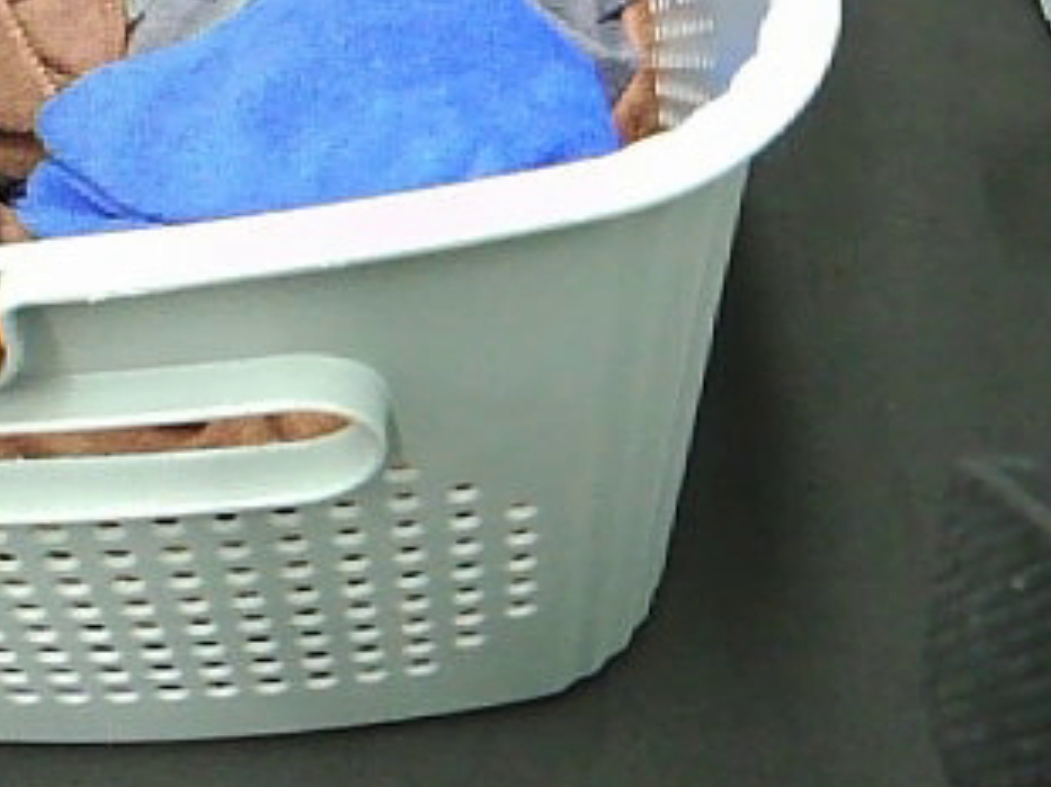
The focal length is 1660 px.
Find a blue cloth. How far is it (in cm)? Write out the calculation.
Pixel: (386, 69)
Edges: (42, 114), (559, 28)
Span in the image = √((559 − 42)² + (114 − 28)²) = 524 px
True span ≈ 13.5 cm
Depth = focal length × true span / span in the image = 1660 × 13.5 / 524 = 42.8 cm
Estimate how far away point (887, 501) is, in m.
0.395
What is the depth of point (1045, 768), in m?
0.104
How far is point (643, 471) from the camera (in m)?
0.300
